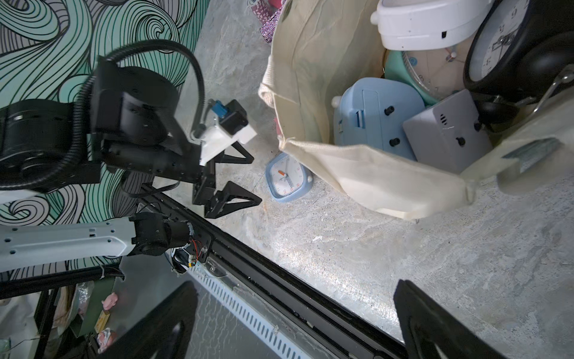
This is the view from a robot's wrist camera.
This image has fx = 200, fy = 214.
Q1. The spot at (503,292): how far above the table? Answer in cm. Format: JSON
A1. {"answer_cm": 0.0}

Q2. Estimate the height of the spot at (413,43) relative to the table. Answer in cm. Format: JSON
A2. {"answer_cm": 18.7}

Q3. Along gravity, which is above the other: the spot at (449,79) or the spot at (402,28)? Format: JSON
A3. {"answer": "spot at (402,28)"}

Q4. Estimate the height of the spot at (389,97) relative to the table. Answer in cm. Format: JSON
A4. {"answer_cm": 19.0}

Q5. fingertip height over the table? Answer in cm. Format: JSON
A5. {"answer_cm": 29.8}

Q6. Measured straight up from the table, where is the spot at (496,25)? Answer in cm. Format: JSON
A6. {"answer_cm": 18.1}

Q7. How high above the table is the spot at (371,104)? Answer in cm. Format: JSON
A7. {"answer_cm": 20.2}

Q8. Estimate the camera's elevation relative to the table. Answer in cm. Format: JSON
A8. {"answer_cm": 39.0}

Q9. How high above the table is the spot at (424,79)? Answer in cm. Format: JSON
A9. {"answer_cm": 15.9}

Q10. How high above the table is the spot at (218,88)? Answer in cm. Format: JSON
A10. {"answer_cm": 0.0}

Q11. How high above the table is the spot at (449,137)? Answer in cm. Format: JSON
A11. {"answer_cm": 19.5}

